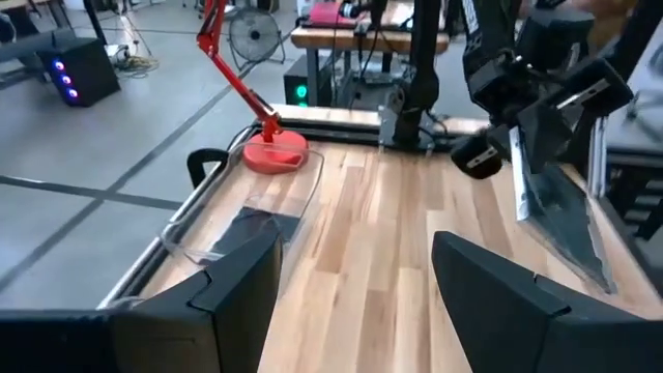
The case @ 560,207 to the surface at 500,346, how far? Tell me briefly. About 30.2 cm.
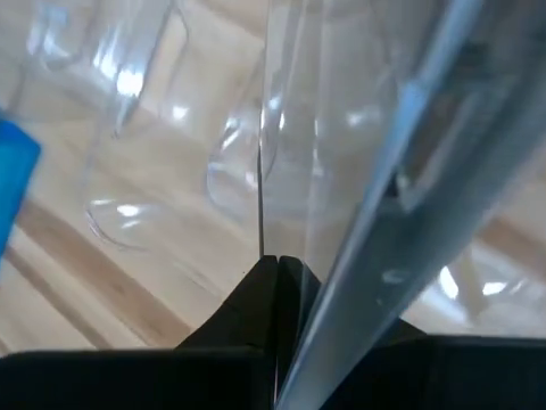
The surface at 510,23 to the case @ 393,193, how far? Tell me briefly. About 10.7 cm.
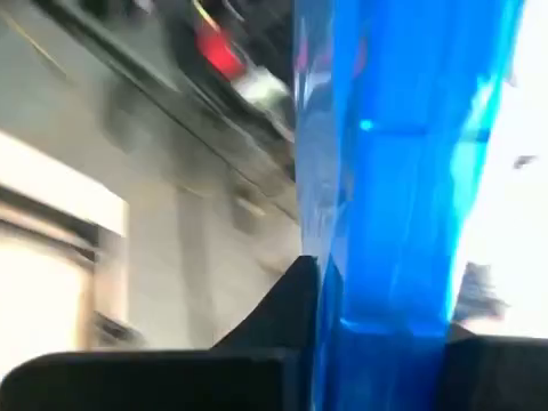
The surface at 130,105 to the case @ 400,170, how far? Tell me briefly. About 302.7 cm.
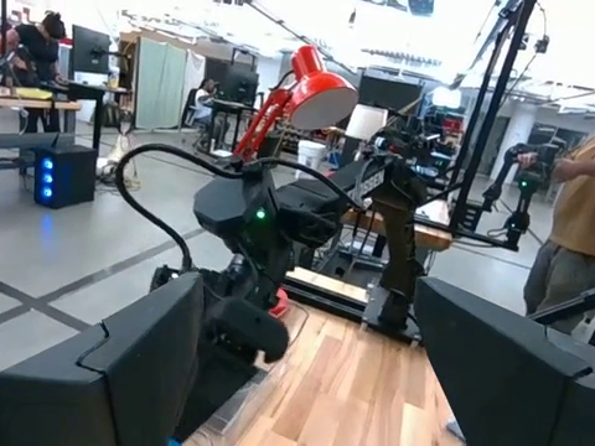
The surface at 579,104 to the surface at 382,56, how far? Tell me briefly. About 232.9 cm.
